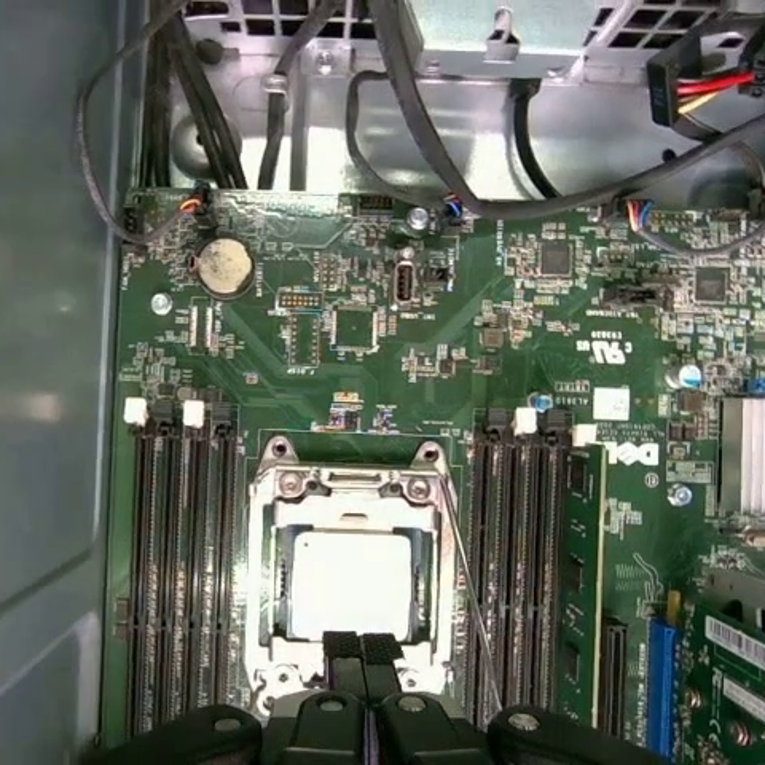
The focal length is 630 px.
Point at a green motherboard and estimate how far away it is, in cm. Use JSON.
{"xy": [561, 357], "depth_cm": 23.4}
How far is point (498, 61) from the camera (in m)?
0.159
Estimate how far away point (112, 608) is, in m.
0.233
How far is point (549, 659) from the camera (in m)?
0.228
